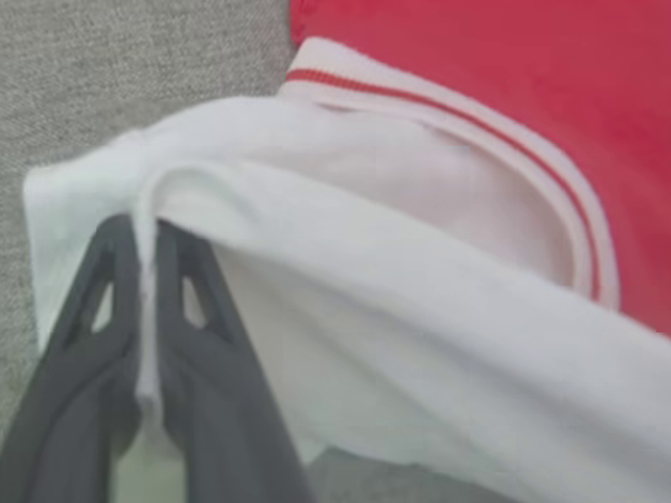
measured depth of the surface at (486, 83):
15.9 centimeters
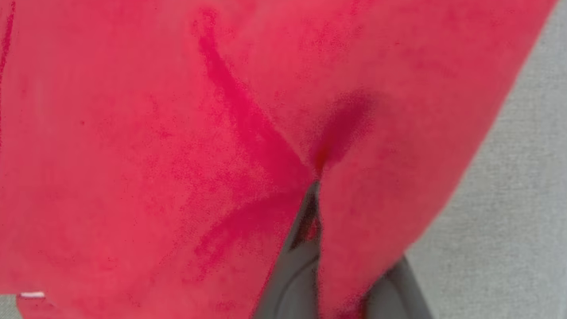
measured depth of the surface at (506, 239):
20.6 centimeters
